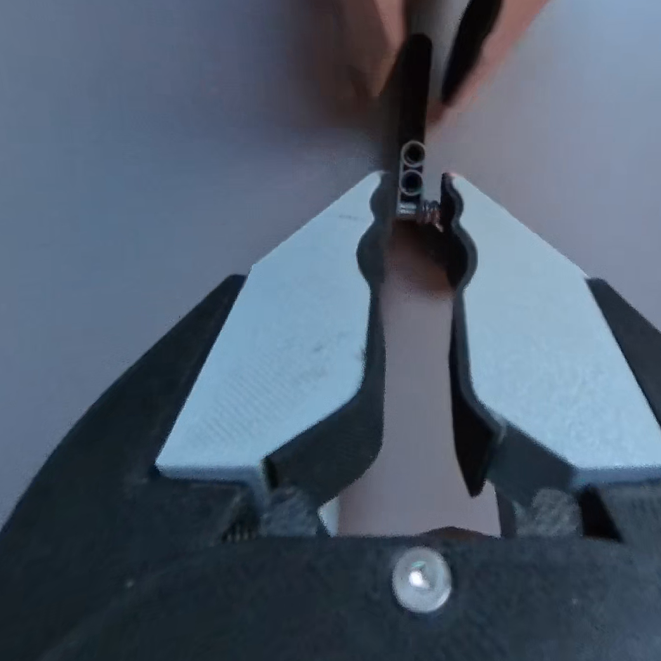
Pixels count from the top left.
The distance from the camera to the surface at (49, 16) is 14.7 centimetres.
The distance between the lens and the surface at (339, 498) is 18.4 centimetres.
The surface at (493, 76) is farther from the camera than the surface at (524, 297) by 5.4 centimetres.
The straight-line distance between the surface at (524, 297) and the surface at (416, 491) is 11.1 centimetres.
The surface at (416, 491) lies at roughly 18.1 centimetres from the camera.
